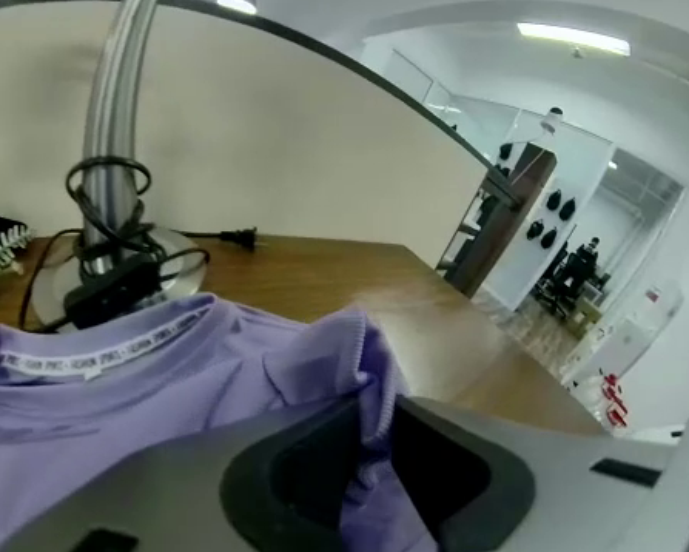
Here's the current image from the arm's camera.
(1) Which is nearest the camera out of the surface at 389,338 and the surface at 369,142?
Solution: The surface at 389,338
(2) How far away does the surface at 583,236 sit from the point where this was shot? Give it in cm.
Solution: 253.9 centimetres
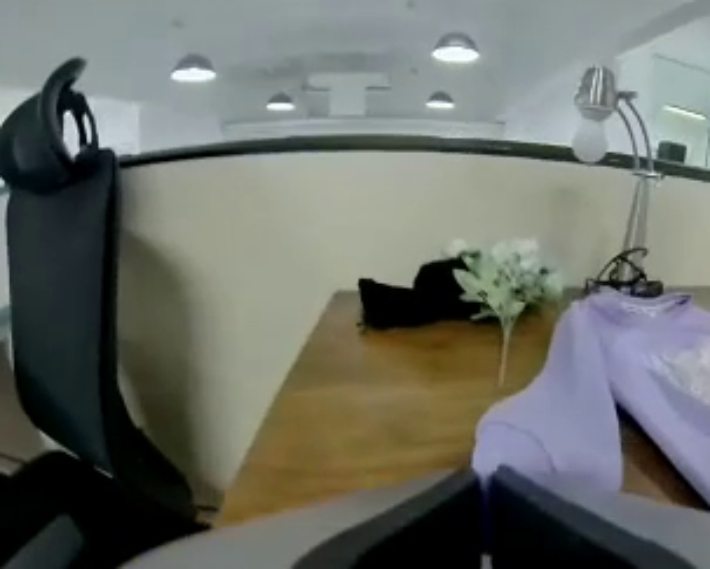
(3) Which is nearest the camera out of the surface at 291,460 and the surface at 312,525?
Solution: The surface at 312,525
(4) How far away does the surface at 282,12 sit from the point where this was shot? Give it in cm.
Solution: 378.4 centimetres
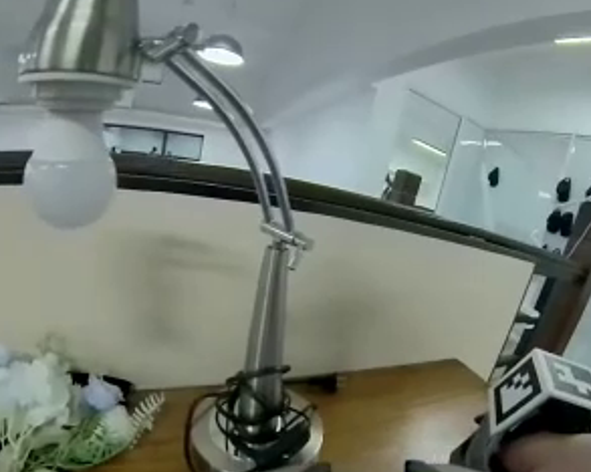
(5) Which is nearest the camera out of the surface at 464,255 and the surface at 319,416?
Solution: The surface at 319,416
(6) How far away does the surface at 170,468 sit from the point where this was shot? Give it in cm.
Solution: 25.4 centimetres
